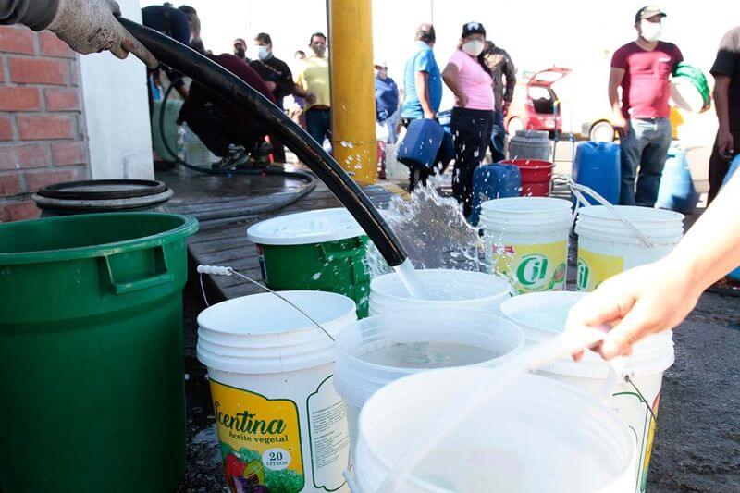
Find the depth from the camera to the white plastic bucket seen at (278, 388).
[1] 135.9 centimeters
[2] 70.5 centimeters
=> 1
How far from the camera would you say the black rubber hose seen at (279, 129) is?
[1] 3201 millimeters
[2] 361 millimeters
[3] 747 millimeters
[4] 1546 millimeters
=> 4
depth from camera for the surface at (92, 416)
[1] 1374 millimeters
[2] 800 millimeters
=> 1
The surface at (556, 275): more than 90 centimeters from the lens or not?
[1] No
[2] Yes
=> 2
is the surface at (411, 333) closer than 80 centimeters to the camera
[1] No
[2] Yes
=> 1
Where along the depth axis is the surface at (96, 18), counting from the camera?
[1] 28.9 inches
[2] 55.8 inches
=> 2
